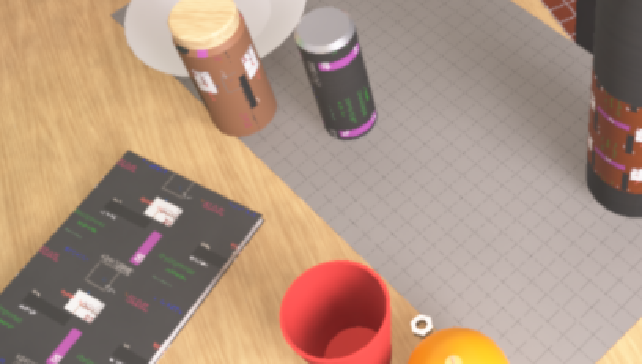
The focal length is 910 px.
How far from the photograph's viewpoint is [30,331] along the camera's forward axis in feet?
2.69

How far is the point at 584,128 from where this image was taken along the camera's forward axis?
828 millimetres

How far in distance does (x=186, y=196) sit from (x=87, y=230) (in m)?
0.09

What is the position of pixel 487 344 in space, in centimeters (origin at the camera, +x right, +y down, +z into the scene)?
(12.3, 12.0, 66.3)

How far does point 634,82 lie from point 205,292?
16.08 inches

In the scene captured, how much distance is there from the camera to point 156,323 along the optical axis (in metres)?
0.80

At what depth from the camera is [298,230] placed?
831mm

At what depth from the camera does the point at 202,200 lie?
860 millimetres

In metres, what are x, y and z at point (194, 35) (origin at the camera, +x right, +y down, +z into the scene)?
(-0.107, -0.125, 0.793)

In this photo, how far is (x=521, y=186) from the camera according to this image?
807mm

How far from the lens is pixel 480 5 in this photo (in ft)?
3.09

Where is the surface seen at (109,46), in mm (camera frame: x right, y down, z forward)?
(-225, -146, 1014)

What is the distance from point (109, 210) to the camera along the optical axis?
87.6 centimetres

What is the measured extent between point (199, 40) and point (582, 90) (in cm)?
36.2

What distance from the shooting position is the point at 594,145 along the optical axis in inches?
28.69

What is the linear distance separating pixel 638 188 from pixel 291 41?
407 millimetres
